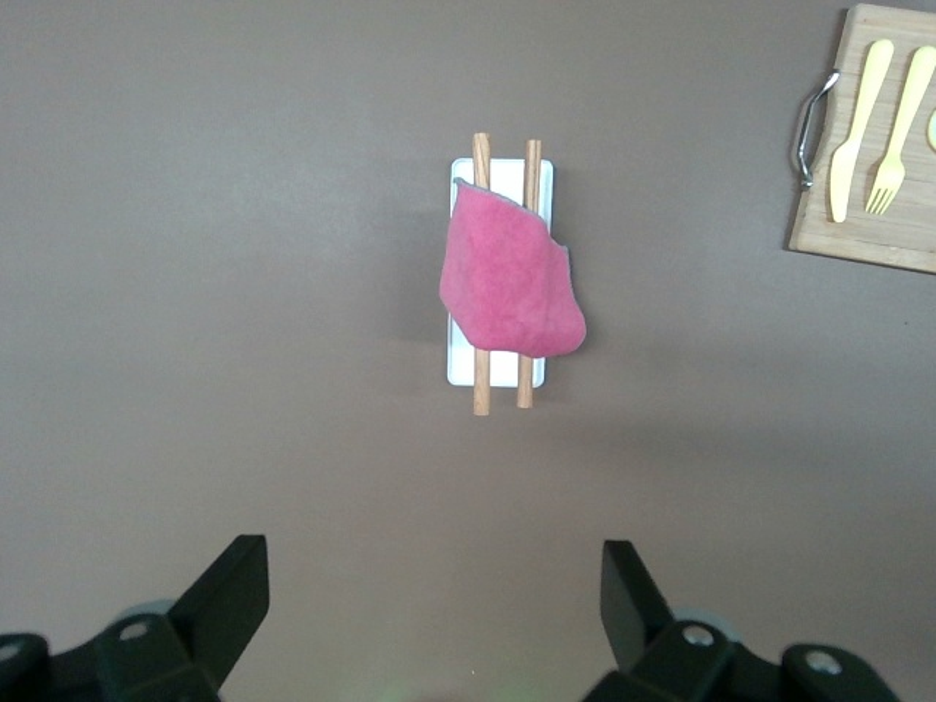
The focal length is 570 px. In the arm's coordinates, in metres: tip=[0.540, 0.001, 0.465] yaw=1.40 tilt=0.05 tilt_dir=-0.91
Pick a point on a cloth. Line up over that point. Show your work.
Cloth: at (511, 285)
Where the gripper would land: (475, 377)
Offset right in the image ~ 0.033 m
Offset up in the image ~ 0.081 m
Image right, in the arm's axes = (cos(yaw), sin(yaw)) = (cos(1.40), sin(1.40)) = (0.170, 0.985)
Image up, in the arm's axes = (-sin(yaw), cos(yaw)) = (-0.985, 0.170)
Move = offset right * image right + offset up * image up = 0.033 * (0.170, 0.985) + 0.081 * (-0.985, 0.170) = (-0.074, 0.046) m
Goal = tip + move = (0.540, 0.001) + (-0.074, 0.046) = (0.466, 0.047) m
Distance to move = sqrt((-0.074)**2 + 0.046**2) = 0.087 m
Lined up already (within 0.02 m)? 0.087 >= 0.02, so no
